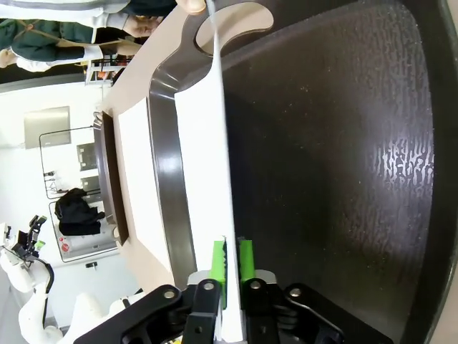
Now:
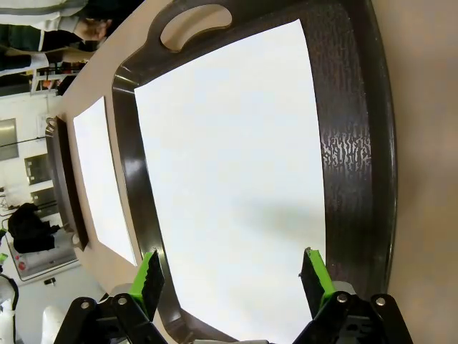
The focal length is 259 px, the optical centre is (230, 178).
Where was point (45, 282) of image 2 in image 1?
[87, 265]
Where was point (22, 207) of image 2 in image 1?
[71, 192]
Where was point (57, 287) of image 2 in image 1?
[98, 271]
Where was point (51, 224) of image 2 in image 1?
[99, 210]
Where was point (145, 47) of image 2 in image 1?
[180, 50]
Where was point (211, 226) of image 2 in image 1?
hidden
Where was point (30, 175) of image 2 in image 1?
[81, 161]
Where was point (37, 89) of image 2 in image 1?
[92, 79]
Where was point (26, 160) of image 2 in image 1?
[78, 146]
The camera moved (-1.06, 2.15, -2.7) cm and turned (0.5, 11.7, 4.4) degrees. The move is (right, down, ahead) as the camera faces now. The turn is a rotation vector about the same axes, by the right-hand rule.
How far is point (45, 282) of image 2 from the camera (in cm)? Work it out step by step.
Match in image 1: (87, 265)
Lens distortion: too large to triangulate
Depth by eye: about 346.6 cm
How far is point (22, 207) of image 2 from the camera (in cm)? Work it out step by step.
Match in image 1: (71, 192)
Lens distortion: too large to triangulate
Depth by eye: about 307.6 cm
